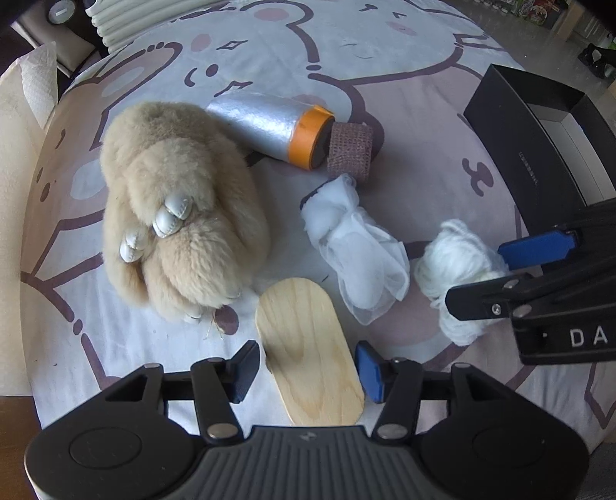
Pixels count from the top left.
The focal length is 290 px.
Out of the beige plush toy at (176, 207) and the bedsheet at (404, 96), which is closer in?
the beige plush toy
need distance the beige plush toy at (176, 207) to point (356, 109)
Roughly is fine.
around 178 mm
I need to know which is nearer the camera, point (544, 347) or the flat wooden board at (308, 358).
point (544, 347)
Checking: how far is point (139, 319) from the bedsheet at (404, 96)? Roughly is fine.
around 297 mm
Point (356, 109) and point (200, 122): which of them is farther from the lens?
point (356, 109)
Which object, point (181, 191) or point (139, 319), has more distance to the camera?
point (139, 319)
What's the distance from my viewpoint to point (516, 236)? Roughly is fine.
around 188 mm
